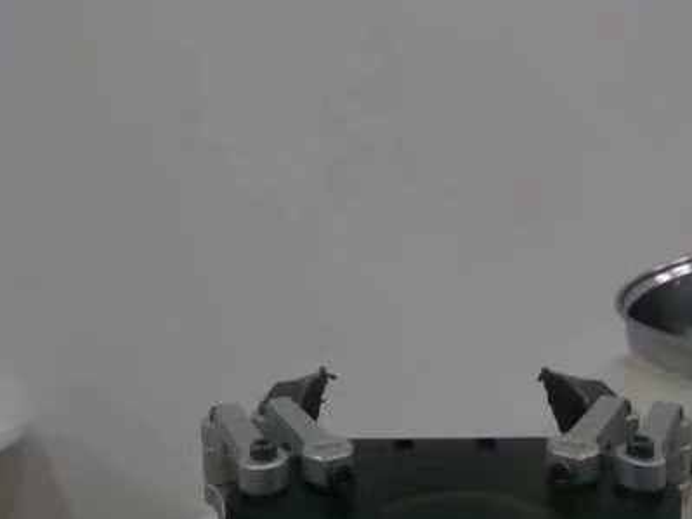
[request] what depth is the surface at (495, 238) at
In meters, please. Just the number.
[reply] 0.650
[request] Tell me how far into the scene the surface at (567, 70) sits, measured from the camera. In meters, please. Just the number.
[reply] 0.617
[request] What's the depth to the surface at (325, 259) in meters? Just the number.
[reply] 0.663
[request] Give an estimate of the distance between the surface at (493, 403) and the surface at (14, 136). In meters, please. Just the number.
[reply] 0.622
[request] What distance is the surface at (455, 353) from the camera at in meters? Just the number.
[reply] 0.673
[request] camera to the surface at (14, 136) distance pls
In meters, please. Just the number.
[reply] 0.658
